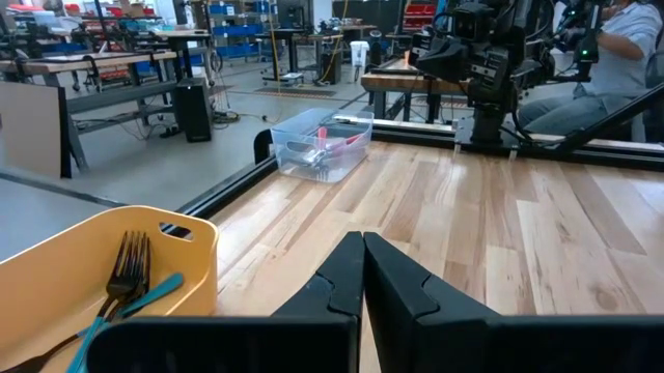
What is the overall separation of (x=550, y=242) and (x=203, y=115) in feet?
11.79

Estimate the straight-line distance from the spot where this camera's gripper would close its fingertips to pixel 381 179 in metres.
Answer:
0.48

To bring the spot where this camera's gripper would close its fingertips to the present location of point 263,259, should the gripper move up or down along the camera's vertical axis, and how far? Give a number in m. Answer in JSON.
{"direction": "down", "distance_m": 0.063}

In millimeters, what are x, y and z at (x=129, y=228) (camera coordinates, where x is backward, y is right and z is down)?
(-343, -211, 40)

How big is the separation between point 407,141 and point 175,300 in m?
0.58

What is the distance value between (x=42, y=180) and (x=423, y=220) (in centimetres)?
334.2

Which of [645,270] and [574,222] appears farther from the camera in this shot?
[574,222]

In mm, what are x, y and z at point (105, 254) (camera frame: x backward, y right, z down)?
(-333, -229, 65)

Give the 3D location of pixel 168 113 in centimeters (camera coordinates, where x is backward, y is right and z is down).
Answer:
(-396.4, -196.4, -90.1)

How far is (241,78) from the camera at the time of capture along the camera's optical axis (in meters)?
5.66

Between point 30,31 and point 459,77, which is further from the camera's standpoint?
point 30,31

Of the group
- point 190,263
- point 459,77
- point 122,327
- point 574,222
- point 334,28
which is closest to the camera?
point 122,327

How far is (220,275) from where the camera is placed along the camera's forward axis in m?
0.37

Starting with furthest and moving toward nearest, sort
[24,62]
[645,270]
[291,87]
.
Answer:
[291,87]
[24,62]
[645,270]

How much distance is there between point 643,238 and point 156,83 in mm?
4151

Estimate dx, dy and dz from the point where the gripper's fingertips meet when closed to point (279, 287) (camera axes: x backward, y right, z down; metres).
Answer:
(-0.240, -0.067, 0.083)

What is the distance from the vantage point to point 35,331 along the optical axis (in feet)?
0.94

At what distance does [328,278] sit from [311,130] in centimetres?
67.5

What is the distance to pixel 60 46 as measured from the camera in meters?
3.06

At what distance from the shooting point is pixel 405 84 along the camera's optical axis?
67.08 inches

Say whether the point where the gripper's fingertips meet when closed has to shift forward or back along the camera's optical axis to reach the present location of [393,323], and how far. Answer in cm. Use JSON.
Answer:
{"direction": "back", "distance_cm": 3.8}

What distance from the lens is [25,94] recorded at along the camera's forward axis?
8.803 ft

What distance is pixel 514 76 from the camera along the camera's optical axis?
0.61 m

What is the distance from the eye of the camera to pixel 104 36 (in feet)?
11.46

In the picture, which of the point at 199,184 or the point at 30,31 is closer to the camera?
the point at 199,184

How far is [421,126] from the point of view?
82.9cm

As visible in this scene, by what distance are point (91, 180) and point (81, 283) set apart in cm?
292.4
